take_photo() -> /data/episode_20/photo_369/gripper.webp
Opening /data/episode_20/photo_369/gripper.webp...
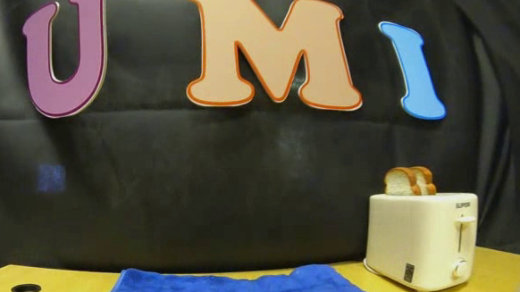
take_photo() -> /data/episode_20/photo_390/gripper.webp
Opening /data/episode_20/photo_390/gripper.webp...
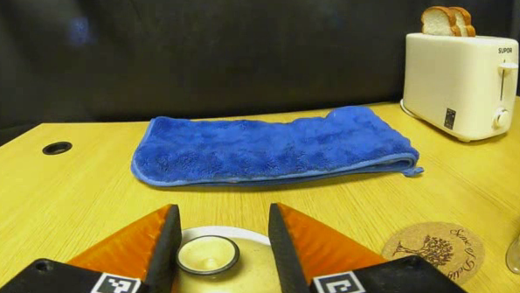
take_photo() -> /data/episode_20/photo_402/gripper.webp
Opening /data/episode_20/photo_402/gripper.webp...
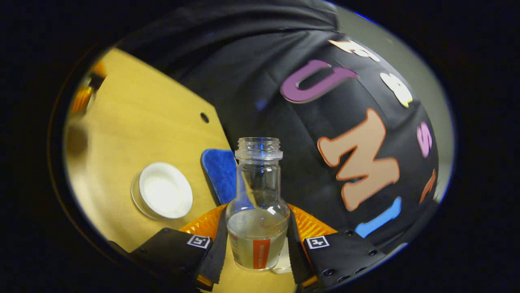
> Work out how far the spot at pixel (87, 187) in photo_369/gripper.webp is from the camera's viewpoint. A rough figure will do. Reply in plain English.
The spot at pixel (87, 187) in photo_369/gripper.webp is at a depth of 0.44 m.
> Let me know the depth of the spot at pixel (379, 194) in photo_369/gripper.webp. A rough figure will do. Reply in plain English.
From the lens, the spot at pixel (379, 194) in photo_369/gripper.webp is about 0.54 m away.
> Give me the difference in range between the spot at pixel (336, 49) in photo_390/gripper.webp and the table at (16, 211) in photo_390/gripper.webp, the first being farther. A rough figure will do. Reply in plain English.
Behind the table at (16, 211) in photo_390/gripper.webp, at a greater camera distance, sits the spot at pixel (336, 49) in photo_390/gripper.webp, by 0.23 m.
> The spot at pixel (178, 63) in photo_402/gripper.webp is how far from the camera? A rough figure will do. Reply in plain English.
In camera coordinates, the spot at pixel (178, 63) in photo_402/gripper.webp has a depth of 0.48 m.
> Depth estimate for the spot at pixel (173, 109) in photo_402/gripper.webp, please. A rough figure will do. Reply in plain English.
The spot at pixel (173, 109) in photo_402/gripper.webp is at a depth of 0.36 m.
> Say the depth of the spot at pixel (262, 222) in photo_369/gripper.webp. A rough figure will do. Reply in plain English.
The spot at pixel (262, 222) in photo_369/gripper.webp sits 0.49 m from the camera.
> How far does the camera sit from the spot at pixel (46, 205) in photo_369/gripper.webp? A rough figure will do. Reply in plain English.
Relative to the camera, the spot at pixel (46, 205) in photo_369/gripper.webp sits at a depth of 0.41 m.
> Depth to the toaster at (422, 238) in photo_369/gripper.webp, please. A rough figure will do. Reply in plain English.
The distance between the lens and the toaster at (422, 238) in photo_369/gripper.webp is 0.35 m.
